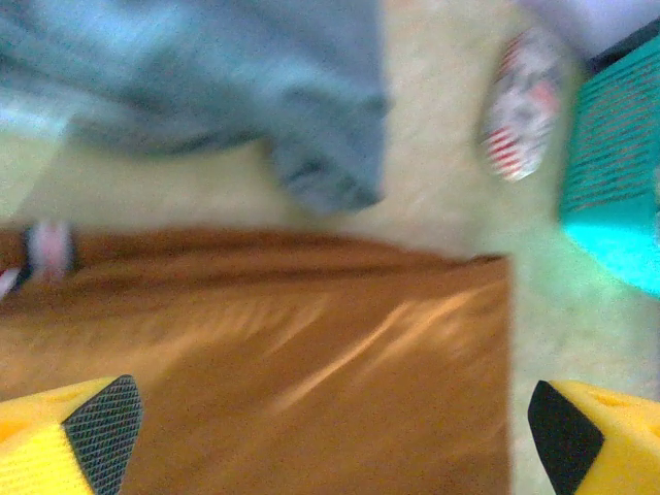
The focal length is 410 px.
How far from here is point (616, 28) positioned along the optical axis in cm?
46.3

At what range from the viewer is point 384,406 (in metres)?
0.255

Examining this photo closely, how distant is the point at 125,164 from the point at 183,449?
14.3 centimetres

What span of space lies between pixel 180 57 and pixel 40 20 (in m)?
0.056

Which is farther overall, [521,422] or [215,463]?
[521,422]

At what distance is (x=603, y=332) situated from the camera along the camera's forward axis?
51.6 centimetres

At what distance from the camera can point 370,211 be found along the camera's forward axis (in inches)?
12.00

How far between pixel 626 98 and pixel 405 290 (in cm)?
35.5

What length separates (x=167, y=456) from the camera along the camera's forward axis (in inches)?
6.85

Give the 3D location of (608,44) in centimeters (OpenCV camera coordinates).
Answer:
(33.8, -24.5, 48.6)

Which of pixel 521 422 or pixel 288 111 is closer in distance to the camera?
pixel 288 111

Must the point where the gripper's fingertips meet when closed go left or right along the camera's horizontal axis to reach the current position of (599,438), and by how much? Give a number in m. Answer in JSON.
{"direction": "right", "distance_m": 0.050}

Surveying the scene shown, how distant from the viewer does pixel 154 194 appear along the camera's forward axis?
0.219m

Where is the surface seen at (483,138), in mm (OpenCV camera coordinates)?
(143, -101, 376)

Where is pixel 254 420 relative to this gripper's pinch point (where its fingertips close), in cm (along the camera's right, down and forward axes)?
(-3.8, 5.5, 10.3)

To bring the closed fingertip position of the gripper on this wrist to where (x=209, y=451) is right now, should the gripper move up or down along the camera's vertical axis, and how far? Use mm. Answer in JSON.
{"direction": "down", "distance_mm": 64}

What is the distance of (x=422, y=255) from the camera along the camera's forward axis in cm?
29.8

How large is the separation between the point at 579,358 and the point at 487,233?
227 millimetres

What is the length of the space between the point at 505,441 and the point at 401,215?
0.211 m

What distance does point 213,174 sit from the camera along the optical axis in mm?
238

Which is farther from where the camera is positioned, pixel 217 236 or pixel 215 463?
pixel 217 236

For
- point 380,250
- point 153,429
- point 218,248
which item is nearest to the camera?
point 153,429

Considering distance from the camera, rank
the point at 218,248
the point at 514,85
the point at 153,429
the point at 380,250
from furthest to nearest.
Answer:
the point at 514,85
the point at 380,250
the point at 218,248
the point at 153,429

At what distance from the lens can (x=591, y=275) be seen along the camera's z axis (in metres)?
0.501

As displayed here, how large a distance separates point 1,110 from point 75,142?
0.030 meters

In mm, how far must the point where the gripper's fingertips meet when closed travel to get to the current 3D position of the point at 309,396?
133

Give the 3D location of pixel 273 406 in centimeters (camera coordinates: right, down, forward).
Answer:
(-2.8, 8.1, 20.5)
